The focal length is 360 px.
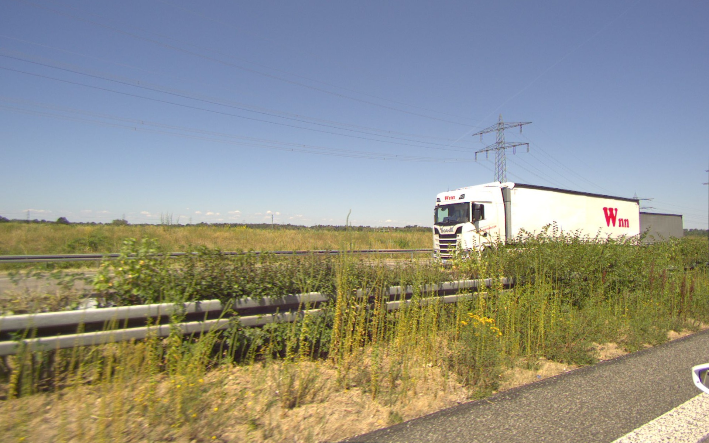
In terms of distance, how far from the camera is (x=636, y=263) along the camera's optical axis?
7224mm

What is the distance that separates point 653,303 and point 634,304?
0.26 meters

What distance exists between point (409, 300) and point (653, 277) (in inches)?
223

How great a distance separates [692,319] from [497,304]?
12.2 ft

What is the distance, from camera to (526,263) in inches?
235

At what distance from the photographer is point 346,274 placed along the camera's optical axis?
379 centimetres

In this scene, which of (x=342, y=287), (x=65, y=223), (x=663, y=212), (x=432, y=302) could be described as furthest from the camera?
(x=663, y=212)

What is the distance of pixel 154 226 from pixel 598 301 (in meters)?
26.4

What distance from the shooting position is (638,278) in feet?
21.8

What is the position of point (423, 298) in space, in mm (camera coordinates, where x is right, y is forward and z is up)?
(853, 4690, -921)

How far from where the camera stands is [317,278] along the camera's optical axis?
4.24m

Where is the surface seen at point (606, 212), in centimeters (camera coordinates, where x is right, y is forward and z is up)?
(1566, 2287, 73)

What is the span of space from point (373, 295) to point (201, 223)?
25.0 meters

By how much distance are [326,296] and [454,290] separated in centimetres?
210

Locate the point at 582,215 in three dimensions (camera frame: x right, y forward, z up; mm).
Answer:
(13223, 21381, 477)

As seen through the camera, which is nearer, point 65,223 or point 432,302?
point 432,302

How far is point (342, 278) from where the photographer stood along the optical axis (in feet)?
13.1

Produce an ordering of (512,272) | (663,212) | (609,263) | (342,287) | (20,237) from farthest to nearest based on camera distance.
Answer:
(663,212) → (20,237) → (609,263) → (512,272) → (342,287)

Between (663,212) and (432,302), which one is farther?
(663,212)

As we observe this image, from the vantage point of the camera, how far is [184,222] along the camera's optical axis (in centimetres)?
2602

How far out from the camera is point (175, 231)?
2427 centimetres

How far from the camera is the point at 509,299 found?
17.7ft

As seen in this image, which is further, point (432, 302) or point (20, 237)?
point (20, 237)
